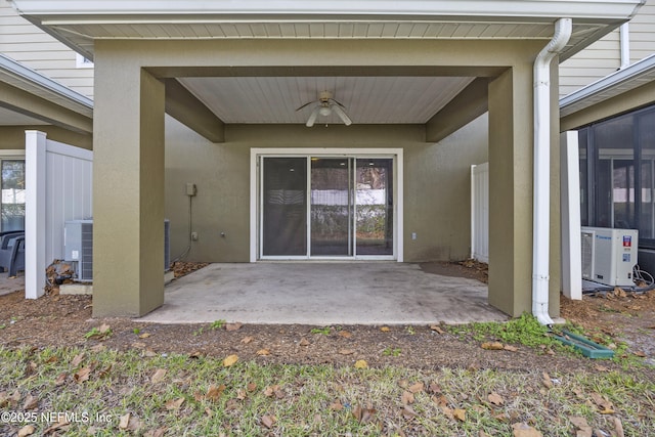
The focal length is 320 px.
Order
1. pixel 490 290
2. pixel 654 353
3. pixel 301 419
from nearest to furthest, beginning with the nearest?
pixel 301 419 → pixel 654 353 → pixel 490 290

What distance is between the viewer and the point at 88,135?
5.61m

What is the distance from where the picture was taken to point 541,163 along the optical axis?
9.30ft

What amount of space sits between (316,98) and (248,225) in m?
2.83

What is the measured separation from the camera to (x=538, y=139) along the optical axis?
283cm

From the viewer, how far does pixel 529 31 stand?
278 cm

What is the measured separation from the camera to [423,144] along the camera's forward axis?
634cm

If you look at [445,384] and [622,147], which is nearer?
[445,384]

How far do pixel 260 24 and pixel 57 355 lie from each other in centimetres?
296

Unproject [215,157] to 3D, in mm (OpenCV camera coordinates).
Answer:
(-2234, -1224, 6293)

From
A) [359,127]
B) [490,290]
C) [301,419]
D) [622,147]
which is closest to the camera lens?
[301,419]

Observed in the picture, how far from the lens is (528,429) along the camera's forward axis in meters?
1.55

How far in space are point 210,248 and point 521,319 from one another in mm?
5370

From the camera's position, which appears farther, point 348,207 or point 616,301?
point 348,207

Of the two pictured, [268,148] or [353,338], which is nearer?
[353,338]

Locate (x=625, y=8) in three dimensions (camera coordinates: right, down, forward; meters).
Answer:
(2.36, -1.66, 2.49)

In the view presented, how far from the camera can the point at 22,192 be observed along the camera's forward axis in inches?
223

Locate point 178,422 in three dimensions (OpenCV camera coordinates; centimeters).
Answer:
(-76, 104, 161)

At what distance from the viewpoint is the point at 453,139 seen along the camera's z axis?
6430 millimetres

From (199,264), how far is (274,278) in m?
2.17

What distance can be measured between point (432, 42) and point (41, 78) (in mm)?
4285

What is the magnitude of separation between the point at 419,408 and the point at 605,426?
91 cm

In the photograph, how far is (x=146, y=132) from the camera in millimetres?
3031
